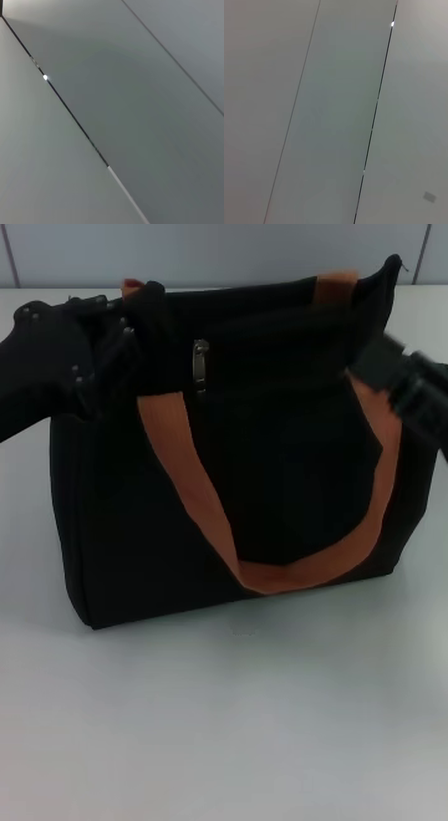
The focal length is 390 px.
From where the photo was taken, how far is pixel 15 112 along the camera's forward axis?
1.016m

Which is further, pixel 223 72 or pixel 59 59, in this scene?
pixel 59 59

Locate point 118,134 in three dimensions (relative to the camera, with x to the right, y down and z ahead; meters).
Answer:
(0.015, 0.053, 0.908)

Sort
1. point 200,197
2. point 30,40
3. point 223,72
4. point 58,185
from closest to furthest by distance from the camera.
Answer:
point 223,72 → point 200,197 → point 58,185 → point 30,40

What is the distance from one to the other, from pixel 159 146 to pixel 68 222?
0.913 feet

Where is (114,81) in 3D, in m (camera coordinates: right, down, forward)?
(0.006, -0.066, 0.850)

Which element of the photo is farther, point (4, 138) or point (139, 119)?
point (4, 138)

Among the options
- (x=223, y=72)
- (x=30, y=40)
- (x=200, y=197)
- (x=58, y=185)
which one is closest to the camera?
(x=223, y=72)

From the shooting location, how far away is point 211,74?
63.9 cm

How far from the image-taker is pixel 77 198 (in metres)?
0.930

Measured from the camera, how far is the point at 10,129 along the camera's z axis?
0.986 meters

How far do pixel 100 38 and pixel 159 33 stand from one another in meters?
0.174

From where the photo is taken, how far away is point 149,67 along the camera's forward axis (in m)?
0.748

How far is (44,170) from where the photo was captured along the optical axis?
949 millimetres

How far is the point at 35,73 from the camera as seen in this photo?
1092mm

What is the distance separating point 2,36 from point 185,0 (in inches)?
26.03

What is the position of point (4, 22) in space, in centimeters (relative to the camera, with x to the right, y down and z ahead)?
(-31.5, -26.1, 116.3)

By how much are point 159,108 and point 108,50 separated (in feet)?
0.553

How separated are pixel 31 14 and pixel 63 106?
253mm

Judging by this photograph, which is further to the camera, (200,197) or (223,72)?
(200,197)

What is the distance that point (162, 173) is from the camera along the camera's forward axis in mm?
829

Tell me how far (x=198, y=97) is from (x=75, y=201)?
0.413 meters

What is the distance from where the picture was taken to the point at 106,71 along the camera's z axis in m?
0.861
